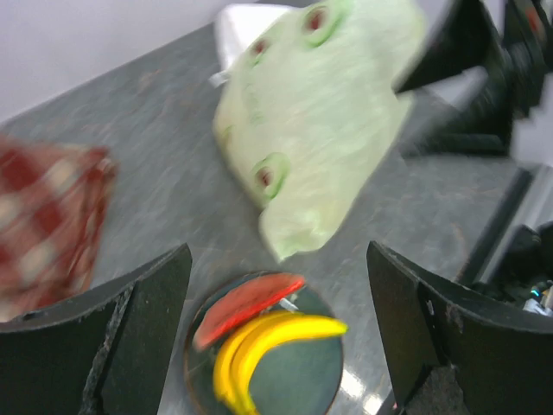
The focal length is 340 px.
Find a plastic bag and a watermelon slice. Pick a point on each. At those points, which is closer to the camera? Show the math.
Plastic bag: at (309, 116), depth ≈ 34.6 cm
Watermelon slice: at (244, 302), depth ≈ 44.5 cm
Comparison: 34.6 < 44.5
Answer: plastic bag
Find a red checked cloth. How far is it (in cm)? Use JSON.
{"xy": [54, 186], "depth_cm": 45.9}
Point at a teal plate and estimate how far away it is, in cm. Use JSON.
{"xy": [296, 379], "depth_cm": 45.1}
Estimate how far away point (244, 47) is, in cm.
64.9
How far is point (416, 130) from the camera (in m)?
0.725
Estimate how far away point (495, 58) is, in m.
0.219
